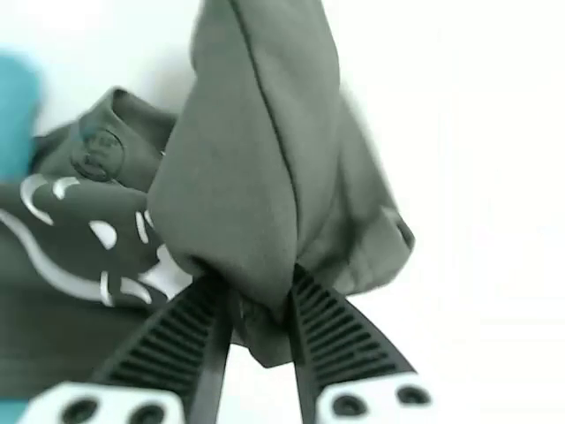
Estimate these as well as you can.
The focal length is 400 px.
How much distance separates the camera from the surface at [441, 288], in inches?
8.6 inches
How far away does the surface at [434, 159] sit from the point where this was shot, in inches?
7.9 inches
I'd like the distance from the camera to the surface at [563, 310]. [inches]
8.5 inches
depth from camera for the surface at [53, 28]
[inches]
7.7 inches
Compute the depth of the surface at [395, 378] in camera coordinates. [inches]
3.1 inches
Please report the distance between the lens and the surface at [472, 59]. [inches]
7.4 inches
